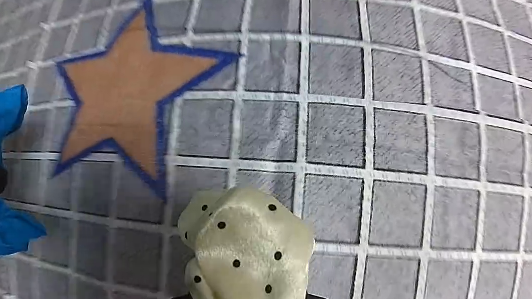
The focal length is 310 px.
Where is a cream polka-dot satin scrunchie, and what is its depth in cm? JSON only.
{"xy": [246, 276], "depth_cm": 9.5}
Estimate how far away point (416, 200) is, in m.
0.16
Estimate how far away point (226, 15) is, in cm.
18.6
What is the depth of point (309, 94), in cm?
17.3
